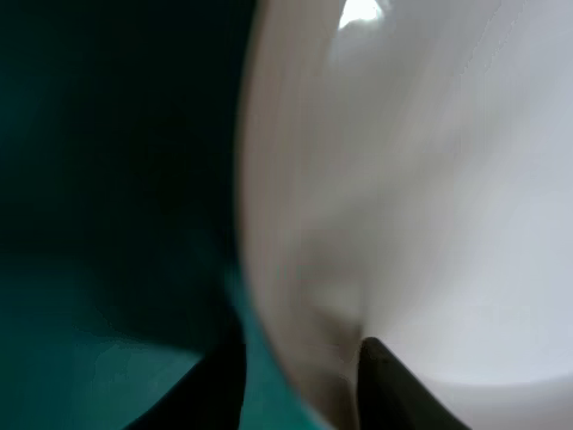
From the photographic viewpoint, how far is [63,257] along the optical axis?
0.082 meters

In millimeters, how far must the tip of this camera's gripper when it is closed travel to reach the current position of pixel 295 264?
23

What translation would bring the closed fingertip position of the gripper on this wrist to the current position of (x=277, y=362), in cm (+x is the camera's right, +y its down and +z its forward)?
(-0.5, 0.5, 0.6)

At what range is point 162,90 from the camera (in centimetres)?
7.4

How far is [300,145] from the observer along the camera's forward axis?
0.268 feet

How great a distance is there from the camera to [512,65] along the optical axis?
8.3 cm

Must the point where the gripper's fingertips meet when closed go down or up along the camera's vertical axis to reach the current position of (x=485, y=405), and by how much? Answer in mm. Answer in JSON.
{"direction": "down", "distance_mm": 20}

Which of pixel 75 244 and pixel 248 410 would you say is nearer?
pixel 75 244

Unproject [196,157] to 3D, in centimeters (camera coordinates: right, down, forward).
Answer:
(-1.8, -1.2, 7.9)

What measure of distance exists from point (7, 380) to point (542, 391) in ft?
0.467

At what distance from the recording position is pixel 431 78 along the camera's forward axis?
81 mm

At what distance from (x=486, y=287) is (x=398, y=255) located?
0.099 ft

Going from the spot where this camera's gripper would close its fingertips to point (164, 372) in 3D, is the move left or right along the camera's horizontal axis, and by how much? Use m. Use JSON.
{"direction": "left", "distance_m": 0.033}

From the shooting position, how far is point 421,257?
0.097 m

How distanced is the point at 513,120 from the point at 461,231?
1.14 inches

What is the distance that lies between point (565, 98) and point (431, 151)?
3.5cm

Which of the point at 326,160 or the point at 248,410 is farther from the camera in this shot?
the point at 248,410

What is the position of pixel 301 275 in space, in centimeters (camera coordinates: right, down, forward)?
(0.4, 1.4, 9.3)

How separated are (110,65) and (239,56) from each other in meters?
0.023

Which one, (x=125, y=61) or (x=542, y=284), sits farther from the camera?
(x=542, y=284)

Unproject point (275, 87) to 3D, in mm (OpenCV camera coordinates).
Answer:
(-2, -25, 77)

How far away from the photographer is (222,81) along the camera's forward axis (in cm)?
7.5

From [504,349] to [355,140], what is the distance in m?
0.074

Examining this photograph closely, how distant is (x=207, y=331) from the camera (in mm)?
94

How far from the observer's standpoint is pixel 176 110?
0.247 ft
